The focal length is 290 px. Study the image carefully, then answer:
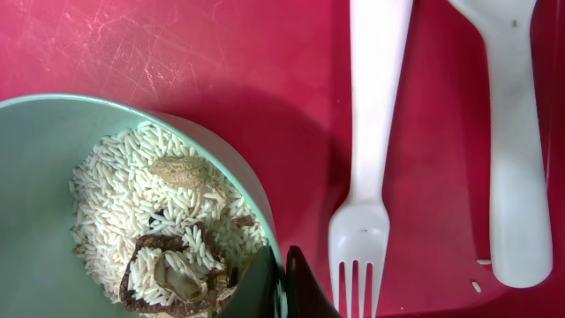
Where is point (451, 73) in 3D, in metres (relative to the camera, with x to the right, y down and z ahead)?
(0.062, -0.031, 0.104)

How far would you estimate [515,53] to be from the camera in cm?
9.4

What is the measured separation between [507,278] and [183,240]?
0.135m

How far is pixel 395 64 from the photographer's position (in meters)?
0.100

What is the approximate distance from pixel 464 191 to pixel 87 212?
0.515 feet

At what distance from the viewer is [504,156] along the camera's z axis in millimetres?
104

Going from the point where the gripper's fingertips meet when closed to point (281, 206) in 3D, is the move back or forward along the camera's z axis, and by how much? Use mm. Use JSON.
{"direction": "forward", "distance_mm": 32}

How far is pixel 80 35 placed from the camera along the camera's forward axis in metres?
0.114

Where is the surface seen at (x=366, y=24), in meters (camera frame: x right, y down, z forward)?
(0.029, -0.046, 0.098)

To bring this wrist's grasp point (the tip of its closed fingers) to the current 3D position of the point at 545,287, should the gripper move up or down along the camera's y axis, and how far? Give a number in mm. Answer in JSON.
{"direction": "down", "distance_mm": 22}

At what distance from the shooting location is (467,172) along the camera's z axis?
114 mm

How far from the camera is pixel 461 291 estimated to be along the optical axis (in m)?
0.130

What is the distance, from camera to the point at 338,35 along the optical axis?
4.11 inches

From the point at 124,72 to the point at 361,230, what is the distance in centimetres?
11.9

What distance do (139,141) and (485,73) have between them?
0.135 m

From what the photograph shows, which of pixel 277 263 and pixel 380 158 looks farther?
pixel 380 158

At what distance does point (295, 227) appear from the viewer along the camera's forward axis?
0.424 feet

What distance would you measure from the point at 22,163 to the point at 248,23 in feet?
0.316

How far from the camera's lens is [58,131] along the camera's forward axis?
0.103 metres

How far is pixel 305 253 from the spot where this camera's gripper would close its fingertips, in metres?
0.040

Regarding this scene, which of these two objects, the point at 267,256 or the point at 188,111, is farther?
the point at 188,111

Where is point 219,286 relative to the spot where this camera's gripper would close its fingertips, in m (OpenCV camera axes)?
(-0.023, 0.015, 0.014)

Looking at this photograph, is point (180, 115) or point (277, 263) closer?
point (277, 263)

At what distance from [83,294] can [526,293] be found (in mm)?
193

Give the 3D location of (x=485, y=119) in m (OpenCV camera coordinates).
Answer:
(0.077, -0.015, 0.108)
